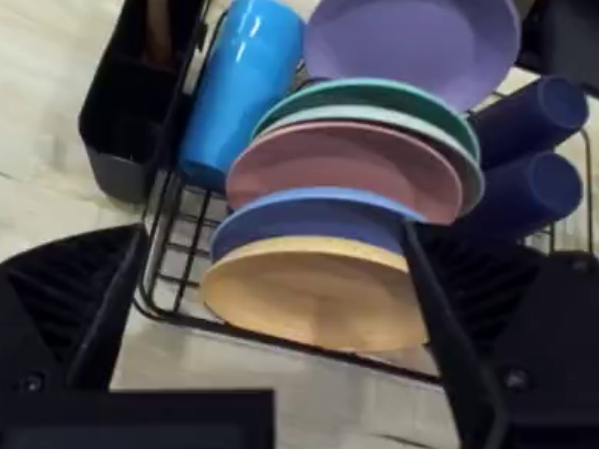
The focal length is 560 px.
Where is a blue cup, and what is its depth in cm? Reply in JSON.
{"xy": [256, 51], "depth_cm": 44.6}
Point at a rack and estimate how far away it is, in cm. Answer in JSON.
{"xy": [186, 212], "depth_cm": 48.2}
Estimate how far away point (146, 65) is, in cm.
39.8
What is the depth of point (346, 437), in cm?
45.5
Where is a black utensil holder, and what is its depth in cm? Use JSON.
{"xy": [130, 114], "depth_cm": 46.6}
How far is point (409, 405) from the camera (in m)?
0.48
